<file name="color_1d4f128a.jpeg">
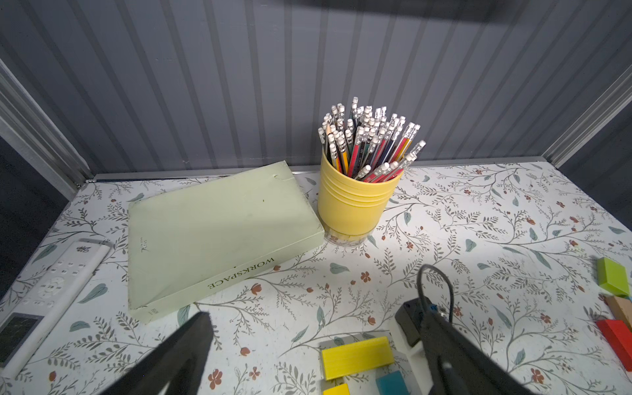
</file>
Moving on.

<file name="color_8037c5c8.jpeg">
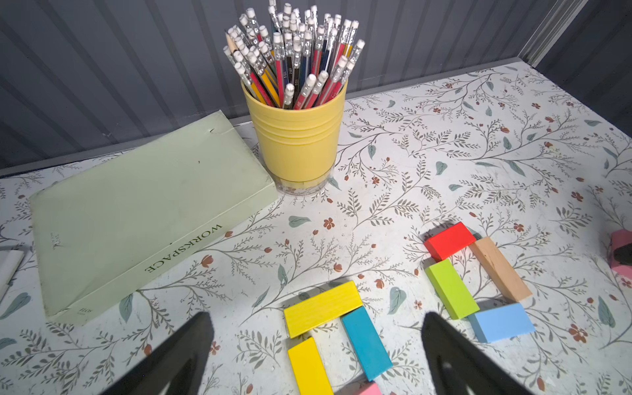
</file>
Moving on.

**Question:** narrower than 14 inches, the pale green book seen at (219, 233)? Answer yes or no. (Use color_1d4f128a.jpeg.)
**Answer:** yes

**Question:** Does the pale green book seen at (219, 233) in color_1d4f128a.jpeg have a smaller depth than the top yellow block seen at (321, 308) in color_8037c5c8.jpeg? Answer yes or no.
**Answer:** no

